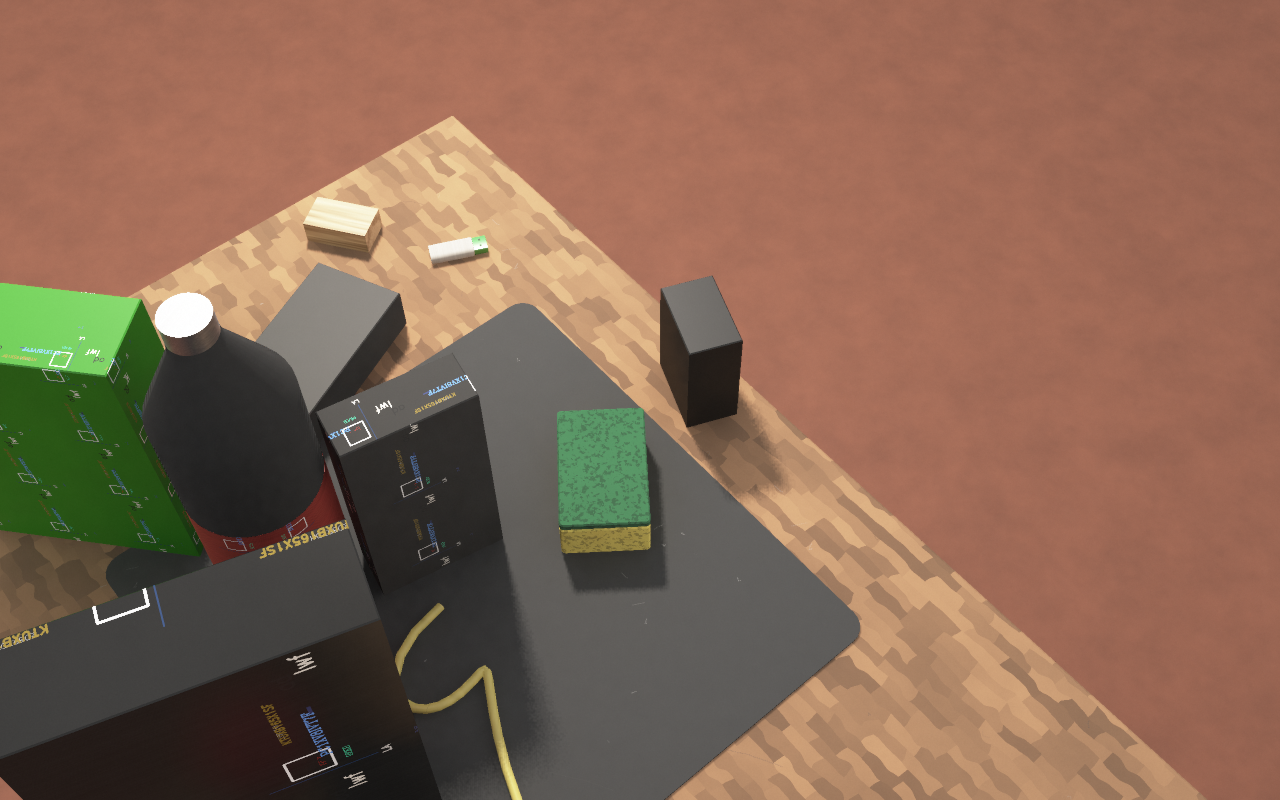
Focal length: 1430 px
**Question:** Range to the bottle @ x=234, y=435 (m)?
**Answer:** about 0.781 meters

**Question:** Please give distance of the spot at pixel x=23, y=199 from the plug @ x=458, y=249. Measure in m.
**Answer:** about 1.221 meters

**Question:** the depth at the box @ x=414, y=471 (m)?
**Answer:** about 0.906 meters

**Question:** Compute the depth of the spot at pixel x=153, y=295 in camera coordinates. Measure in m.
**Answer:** about 1.161 meters

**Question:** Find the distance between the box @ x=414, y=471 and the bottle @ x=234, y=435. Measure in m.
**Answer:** about 0.150 meters

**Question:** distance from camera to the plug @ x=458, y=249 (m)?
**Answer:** about 1.176 meters

